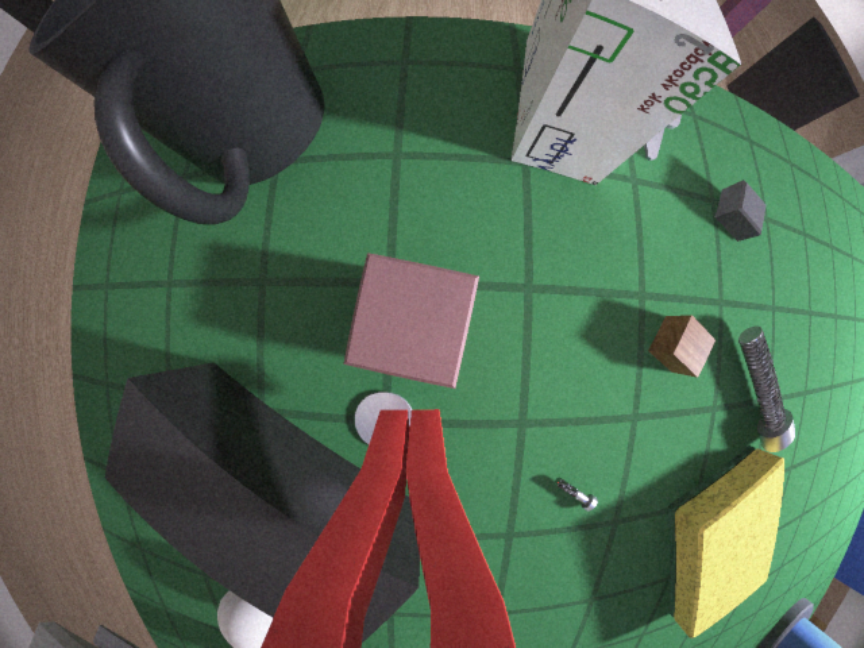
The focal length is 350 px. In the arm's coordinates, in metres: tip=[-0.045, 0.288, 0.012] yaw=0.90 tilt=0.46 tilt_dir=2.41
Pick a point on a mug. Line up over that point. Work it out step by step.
Mug: pixel (188, 92)
Where the gripper would land: (414, 402)
Gap right in the picture ≈ -0.063 m
Gap up in the picture ≈ 0.100 m
Picture right, in the arm's axes = (cos(yaw), sin(yaw)) = (cos(0.90), sin(0.90)) = (0.622, 0.783)
Picture up, in the arm's axes = (-sin(yaw), cos(yaw)) = (-0.783, 0.622)
Move = gap right * picture right + gap up * picture up = -0.063 * (0.622, 0.783) + 0.100 * (-0.783, 0.622) = (-0.117, 0.013) m
Target = tip + move = (-0.045, 0.288) + (-0.117, 0.013) = (-0.162, 0.301) m
Distance to move = sqrt((-0.117)^2 + 0.013^2) = 0.118 m
Lined up to begin with (within 0.02 m)? 0.118 >= 0.02, so no
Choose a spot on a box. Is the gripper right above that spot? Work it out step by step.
Box: pixel (613, 78)
Where the gripper would land: (414, 402)
Gap right in the picture ≈ 0.058 m
Gap up in the picture ≈ 0.098 m
Picture right, in the arm's axes = (cos(yaw), sin(yaw)) = (cos(0.90), sin(0.90)) = (0.622, 0.783)
Picture up, in the arm's axes = (-sin(yaw), cos(yaw)) = (-0.783, 0.622)
Move = gap right * picture right + gap up * picture up = 0.058 * (0.622, 0.783) + 0.098 * (-0.783, 0.622) = (-0.041, 0.106) m
Target = tip + move = (-0.045, 0.288) + (-0.041, 0.106) = (-0.086, 0.394) m
Distance to move = sqrt((-0.041)^2 + 0.106^2) = 0.114 m
Lined up (within 0.02 m)? 0.114 >= 0.02, so no
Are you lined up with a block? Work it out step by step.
Block: pixel (411, 320)
Where the gripper would land: (414, 402)
Gap right in the picture ≈ 0.001 m
Gap up in the picture ≈ 0.033 m
Picture right, in the arm's axes = (cos(yaw), sin(yaw)) = (cos(0.90), sin(0.90)) = (0.622, 0.783)
Picture up, in the arm's axes = (-sin(yaw), cos(yaw)) = (-0.783, 0.622)
Move = gap right * picture right + gap up * picture up = 0.001 * (0.622, 0.783) + 0.033 * (-0.783, 0.622) = (-0.025, 0.021) m
Target = tip + move = (-0.045, 0.288) + (-0.025, 0.021) = (-0.070, 0.309) m
Distance to move = sqrt((-0.025)^2 + 0.021^2) = 0.033 m
Lined up (within 0.02 m)? 0.033 >= 0.02, so no
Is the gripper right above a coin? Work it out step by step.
Coin: pixel (371, 408)
Where the gripper would land: (414, 402)
Gap right in the picture ≈ -0.017 m
Gap up in the picture ≈ -0.001 m
Picture right, in the arm's axes = (cos(yaw), sin(yaw)) = (cos(0.90), sin(0.90)) = (0.622, 0.783)
Picture up, in the arm's axes = (-sin(yaw), cos(yaw)) = (-0.783, 0.622)
Move = gap right * picture right + gap up * picture up = -0.017 * (0.622, 0.783) + (-0.001) * (-0.783, 0.622) = (-0.010, -0.014) m
Target = tip + move = (-0.045, 0.288) + (-0.010, -0.014) = (-0.055, 0.274) m
Distance to move = sqrt((-0.010)^2 + (-0.014)^2) = 0.017 m
Lined up (within 0.02 m)? 0.017 < 0.02, so yes
